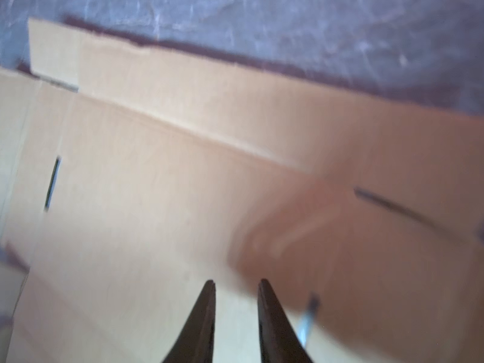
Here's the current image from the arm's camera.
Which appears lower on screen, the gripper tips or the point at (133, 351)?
The point at (133, 351)
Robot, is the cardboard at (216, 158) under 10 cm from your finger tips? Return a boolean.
True
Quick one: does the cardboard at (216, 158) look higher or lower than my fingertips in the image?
Higher
